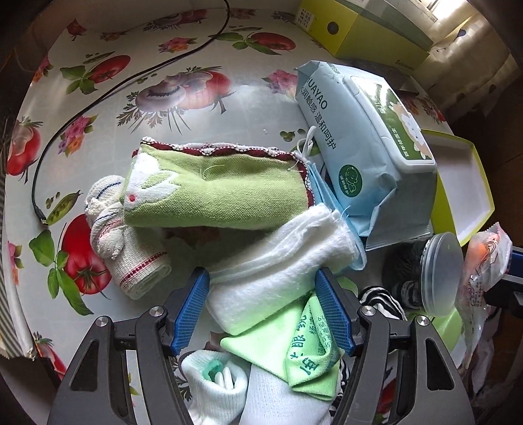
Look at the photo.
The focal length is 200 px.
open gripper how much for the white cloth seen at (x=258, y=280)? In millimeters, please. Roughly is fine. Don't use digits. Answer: Forty-one millimetres.
